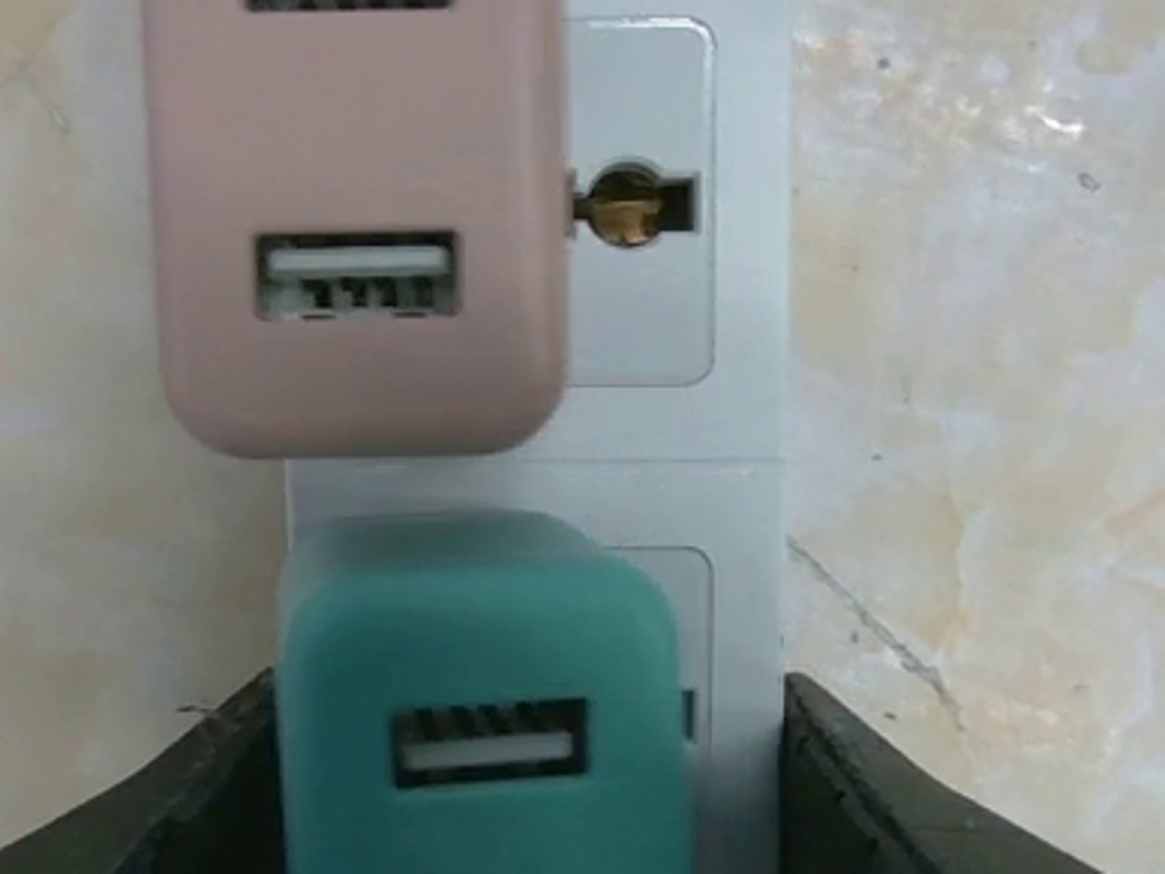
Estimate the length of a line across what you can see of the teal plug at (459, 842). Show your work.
True span ≈ 2.8 cm
Opposite edges: (290, 855), (688, 826)
Span in the image = √((688 − 290)² + (855 − 826)²) = 399 px
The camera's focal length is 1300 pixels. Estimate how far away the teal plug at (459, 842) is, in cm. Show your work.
Depth = focal length × true span ÷ span in the image = 1300 × 2.8 ÷ 399 = 9.1 cm
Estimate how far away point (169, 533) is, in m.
0.16
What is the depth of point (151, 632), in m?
0.16
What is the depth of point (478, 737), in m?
0.09
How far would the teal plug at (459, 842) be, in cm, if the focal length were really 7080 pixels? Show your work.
Depth = focal length × true span ÷ span in the image = 7080 × 2.8 ÷ 399 = 49.7 cm
